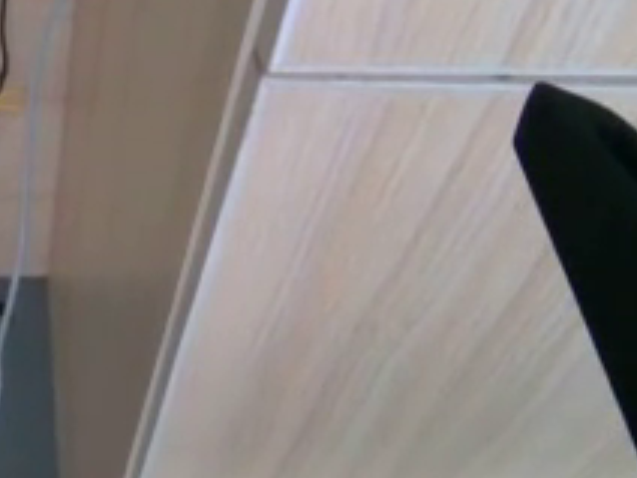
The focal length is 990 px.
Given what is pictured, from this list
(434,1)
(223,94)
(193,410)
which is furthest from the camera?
(193,410)

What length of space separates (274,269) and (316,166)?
0.209 ft

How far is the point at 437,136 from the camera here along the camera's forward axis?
40.1 cm

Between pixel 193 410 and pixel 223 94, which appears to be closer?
pixel 223 94

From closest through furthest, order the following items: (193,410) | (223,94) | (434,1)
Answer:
1. (434,1)
2. (223,94)
3. (193,410)

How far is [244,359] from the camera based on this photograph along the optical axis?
0.503 m

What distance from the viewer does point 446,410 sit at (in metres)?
0.567

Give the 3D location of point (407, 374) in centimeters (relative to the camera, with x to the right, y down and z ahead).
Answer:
(4.2, 6.8, 53.3)

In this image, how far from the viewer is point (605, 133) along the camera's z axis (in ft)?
0.404

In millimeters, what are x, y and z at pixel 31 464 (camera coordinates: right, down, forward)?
(-319, 258, 1109)

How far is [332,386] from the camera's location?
1.743ft

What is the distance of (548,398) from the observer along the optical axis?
567 mm

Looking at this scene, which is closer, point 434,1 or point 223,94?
point 434,1

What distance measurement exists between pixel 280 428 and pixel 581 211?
0.453 m

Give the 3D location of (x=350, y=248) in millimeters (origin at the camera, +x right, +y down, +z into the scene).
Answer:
(12, 5, 443)

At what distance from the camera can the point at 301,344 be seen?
496mm

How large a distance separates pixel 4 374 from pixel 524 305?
0.810 m

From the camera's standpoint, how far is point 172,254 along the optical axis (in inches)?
20.27

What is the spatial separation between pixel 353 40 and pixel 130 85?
29.1cm

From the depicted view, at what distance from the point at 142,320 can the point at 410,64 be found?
0.278 meters

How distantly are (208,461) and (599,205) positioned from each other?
1.629 ft

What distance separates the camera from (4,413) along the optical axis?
3.703ft
